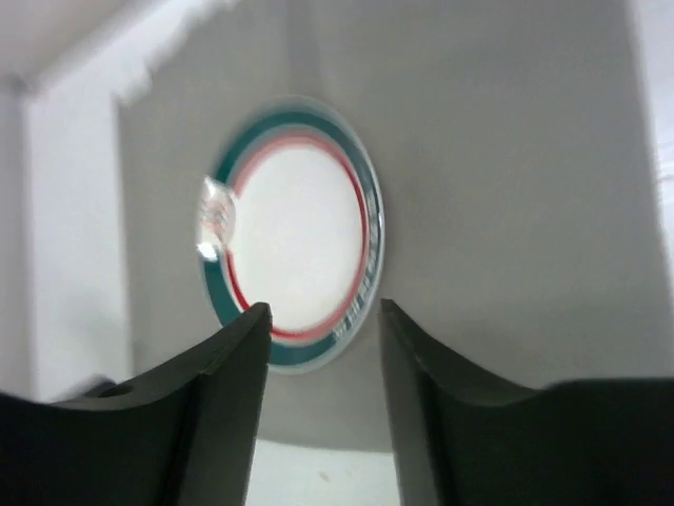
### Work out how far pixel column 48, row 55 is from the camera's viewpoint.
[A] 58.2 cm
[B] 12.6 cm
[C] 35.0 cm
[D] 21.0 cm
A

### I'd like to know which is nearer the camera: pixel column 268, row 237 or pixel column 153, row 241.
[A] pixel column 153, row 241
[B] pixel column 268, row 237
B

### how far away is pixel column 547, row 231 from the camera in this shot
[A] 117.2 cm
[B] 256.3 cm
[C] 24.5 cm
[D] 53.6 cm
C

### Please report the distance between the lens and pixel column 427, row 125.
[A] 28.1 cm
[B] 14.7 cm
A

